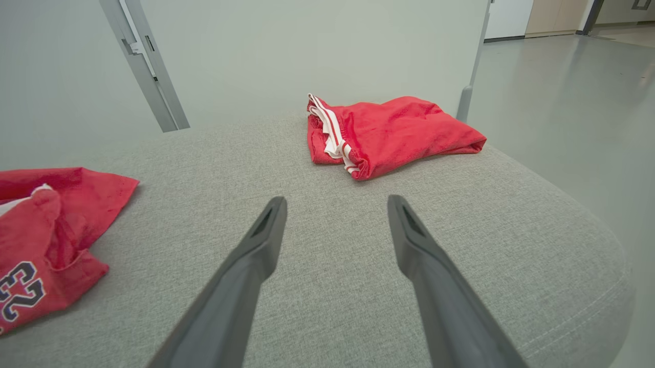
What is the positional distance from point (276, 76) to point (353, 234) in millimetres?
634

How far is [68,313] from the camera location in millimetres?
179

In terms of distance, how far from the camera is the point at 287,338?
169 millimetres

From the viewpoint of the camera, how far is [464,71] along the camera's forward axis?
88.8 cm

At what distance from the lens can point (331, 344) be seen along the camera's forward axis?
0.167 m

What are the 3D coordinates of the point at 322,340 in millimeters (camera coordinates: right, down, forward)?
(-3, 106, 169)

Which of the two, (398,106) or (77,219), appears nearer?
(77,219)

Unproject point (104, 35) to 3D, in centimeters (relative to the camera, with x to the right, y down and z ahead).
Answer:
(-52.2, -34.8, 56.5)

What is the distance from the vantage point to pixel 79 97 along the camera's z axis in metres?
0.616

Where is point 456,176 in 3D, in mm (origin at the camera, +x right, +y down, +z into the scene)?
(147, -8, 287)

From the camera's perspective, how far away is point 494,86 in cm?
222.6

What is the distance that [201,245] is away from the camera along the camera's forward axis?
22.2cm

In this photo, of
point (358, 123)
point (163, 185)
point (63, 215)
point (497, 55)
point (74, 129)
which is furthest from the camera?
point (497, 55)

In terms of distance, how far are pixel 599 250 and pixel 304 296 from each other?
26.8cm

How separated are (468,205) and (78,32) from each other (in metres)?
0.858

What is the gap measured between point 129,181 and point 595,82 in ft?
10.945

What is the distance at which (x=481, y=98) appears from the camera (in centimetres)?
206.9

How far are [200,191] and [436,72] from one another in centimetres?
86.7

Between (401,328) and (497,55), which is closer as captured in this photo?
(401,328)

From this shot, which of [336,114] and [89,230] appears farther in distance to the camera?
[336,114]

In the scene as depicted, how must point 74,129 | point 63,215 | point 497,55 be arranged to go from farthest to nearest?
1. point 497,55
2. point 74,129
3. point 63,215

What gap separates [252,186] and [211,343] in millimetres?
234

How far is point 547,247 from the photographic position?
21.8 cm
